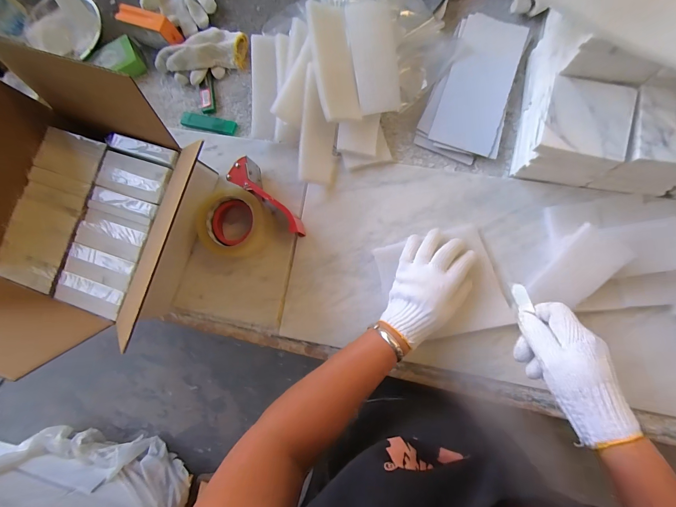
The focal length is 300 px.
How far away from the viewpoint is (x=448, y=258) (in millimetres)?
420

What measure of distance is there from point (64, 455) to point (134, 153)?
51.61 inches

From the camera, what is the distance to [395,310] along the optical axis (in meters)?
0.421

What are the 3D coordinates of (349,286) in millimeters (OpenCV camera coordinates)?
(18, 53, 484)

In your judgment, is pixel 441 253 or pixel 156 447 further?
pixel 156 447

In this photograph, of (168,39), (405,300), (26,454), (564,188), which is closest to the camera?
(405,300)

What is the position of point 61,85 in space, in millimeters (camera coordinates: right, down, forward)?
(-342, -207, 374)

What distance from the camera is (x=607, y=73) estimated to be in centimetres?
37.4

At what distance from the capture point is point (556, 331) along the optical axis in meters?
0.331

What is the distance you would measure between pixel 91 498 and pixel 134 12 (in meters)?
1.385

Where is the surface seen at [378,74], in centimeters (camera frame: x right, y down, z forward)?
(6.2, -27.6, 46.7)

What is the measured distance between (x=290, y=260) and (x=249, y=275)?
6.7 centimetres

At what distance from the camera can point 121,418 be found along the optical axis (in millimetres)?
1243

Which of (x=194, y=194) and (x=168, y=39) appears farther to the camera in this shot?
(x=168, y=39)

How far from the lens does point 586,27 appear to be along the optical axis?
1.098ft

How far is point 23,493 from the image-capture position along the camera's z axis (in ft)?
3.157

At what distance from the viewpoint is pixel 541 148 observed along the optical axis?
0.385 meters

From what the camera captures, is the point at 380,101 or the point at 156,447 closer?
the point at 380,101

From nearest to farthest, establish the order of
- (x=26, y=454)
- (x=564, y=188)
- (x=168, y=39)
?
(x=564, y=188)
(x=168, y=39)
(x=26, y=454)

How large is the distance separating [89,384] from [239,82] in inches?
53.64

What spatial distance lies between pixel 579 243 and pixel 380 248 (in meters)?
0.267

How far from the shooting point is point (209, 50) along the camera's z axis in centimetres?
51.2

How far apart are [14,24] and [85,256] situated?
54.1 cm
